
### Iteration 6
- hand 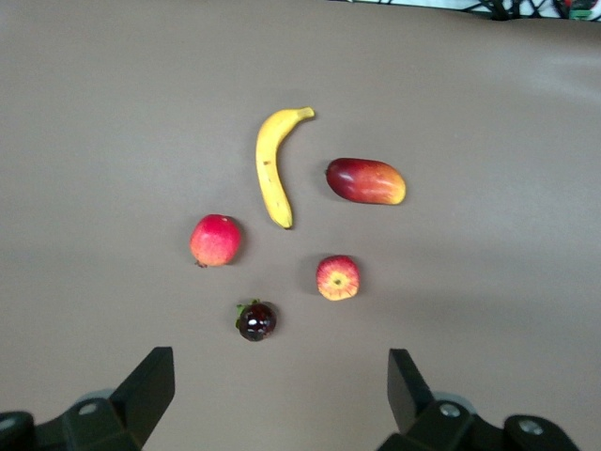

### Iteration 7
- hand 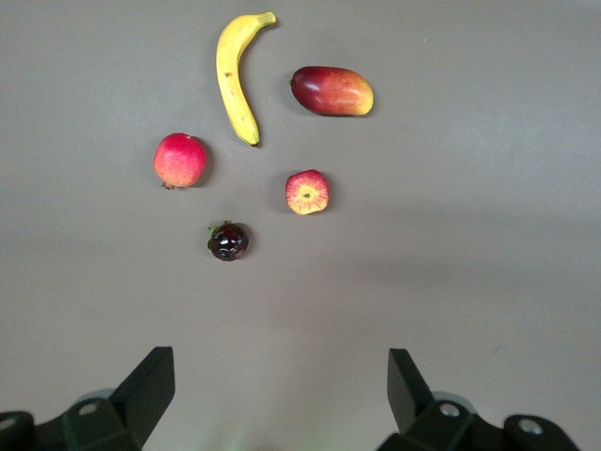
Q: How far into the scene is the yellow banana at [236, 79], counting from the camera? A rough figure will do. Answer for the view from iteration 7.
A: roughly 21 inches
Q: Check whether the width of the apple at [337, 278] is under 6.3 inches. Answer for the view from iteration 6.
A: yes
